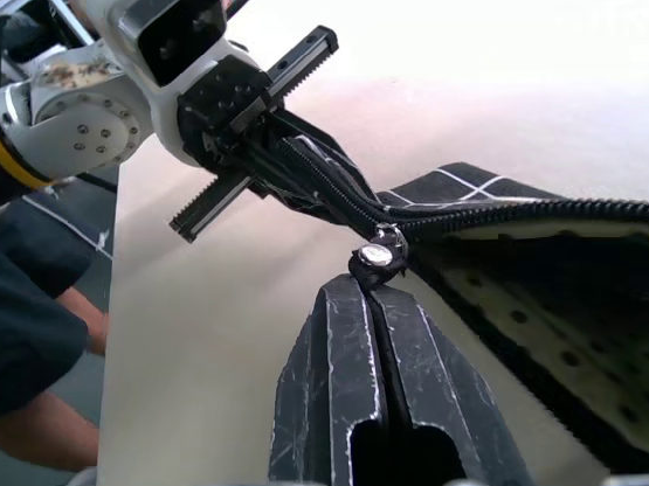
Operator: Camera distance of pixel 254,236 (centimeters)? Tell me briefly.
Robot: Maybe 27.2 cm.
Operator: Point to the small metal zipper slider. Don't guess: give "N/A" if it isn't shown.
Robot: 377,255
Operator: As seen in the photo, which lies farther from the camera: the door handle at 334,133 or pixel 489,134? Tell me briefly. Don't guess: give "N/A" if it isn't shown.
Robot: N/A
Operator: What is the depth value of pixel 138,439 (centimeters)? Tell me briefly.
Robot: About 21.4 cm.
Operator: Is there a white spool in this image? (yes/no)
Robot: no
